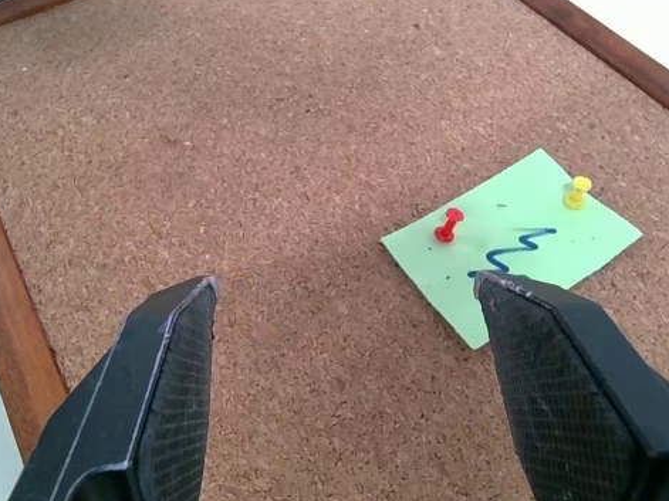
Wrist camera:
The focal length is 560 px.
Can you tell how far the spot at 3,54 is from the camera?
[A] 114 cm
[B] 55 cm
[C] 26 cm
[D] 239 cm
C

I'd like the distance from the camera to the spot at 10,433.
[A] 17 cm
[B] 33 cm
A

depth from camera for the spot at 3,447
[A] 17 cm
[B] 11 cm
[C] 7 cm
[D] 27 cm
A

